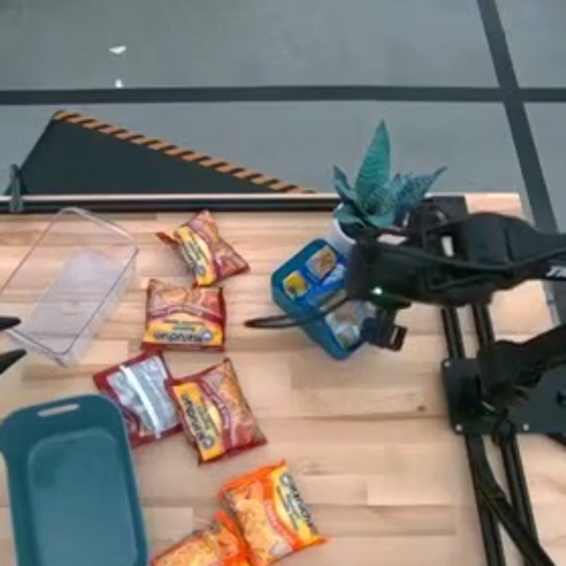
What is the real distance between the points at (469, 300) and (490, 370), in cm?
27.4
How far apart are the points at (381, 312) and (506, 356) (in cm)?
22.7
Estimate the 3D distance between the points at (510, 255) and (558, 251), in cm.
5.7
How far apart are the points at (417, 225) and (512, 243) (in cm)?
17.0
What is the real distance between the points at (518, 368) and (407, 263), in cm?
33.6
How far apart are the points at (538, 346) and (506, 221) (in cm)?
29.5
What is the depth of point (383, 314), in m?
0.808
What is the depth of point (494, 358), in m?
0.909
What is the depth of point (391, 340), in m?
0.799
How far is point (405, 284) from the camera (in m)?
0.678
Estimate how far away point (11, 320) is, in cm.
83.3
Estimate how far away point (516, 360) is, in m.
0.885
